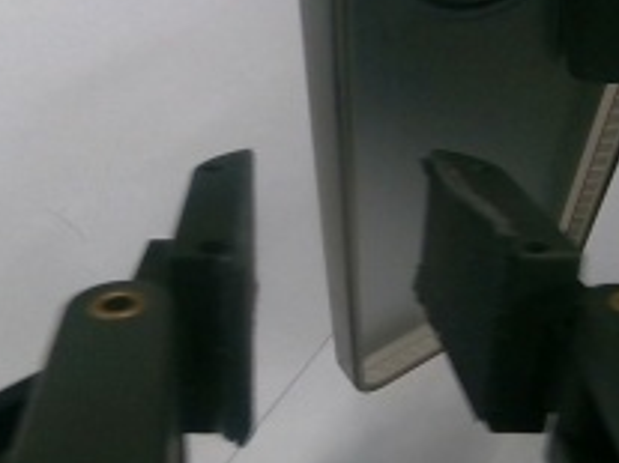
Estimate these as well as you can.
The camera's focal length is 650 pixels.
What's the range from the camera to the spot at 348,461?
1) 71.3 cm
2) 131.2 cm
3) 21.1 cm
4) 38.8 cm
3) 21.1 cm
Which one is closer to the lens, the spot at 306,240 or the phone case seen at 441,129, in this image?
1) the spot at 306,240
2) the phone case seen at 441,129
2) the phone case seen at 441,129
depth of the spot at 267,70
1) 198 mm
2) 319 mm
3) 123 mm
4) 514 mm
2) 319 mm
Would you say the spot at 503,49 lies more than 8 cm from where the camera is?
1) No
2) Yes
2) Yes
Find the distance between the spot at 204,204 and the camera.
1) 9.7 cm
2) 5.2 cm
1) 9.7 cm
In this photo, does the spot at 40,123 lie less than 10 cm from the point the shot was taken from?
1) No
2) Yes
1) No
